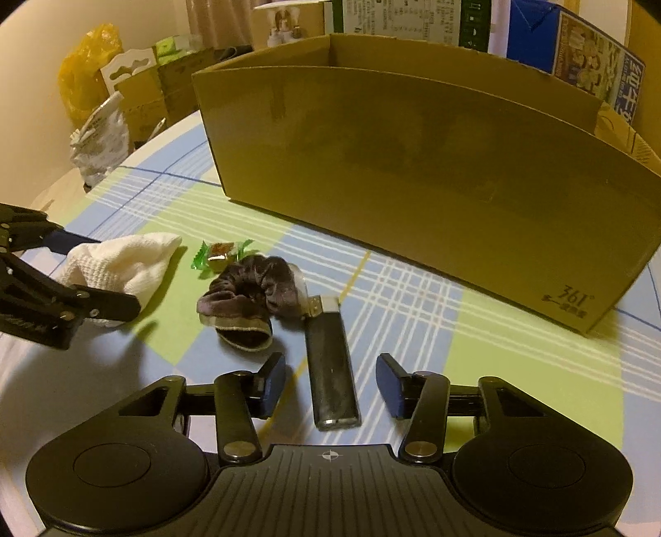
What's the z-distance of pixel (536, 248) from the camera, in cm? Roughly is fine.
15 centimetres or so.

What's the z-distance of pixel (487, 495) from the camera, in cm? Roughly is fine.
4 centimetres or so.

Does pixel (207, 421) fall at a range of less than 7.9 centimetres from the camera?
no

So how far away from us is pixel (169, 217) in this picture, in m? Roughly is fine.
The camera is 0.27 metres from pixel (169, 217).

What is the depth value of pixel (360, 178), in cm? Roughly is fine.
Depth: 19 centimetres.

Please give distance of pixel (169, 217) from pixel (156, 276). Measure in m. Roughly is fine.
0.10 metres

